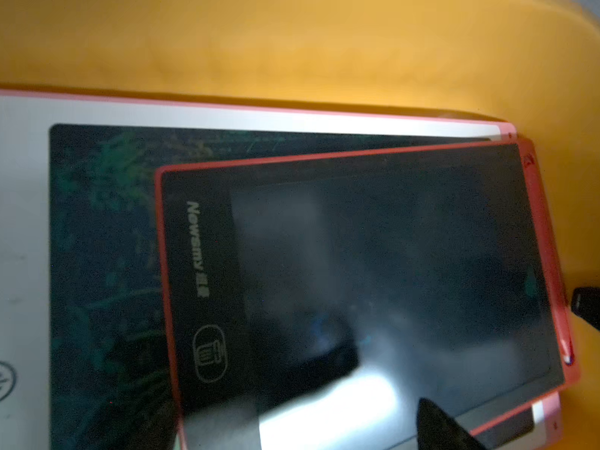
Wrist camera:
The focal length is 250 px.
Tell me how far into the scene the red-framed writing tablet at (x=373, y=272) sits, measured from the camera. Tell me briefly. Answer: It's 5.0 inches away.
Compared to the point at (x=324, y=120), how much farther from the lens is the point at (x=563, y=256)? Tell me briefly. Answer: Around 1.6 inches, I think.
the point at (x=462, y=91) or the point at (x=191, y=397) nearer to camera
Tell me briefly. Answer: The point at (x=191, y=397), it seems.
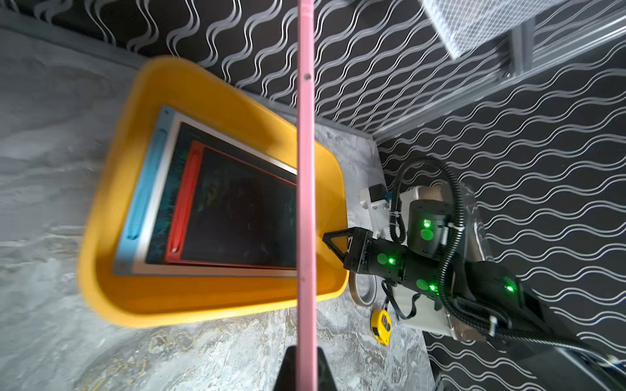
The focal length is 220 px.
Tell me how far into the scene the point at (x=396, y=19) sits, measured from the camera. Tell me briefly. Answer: It's 14.3 inches away.
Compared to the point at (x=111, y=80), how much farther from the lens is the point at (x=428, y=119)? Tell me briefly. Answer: Around 18.1 inches, I think.
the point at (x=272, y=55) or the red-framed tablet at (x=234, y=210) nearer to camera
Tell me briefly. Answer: The red-framed tablet at (x=234, y=210), it seems.
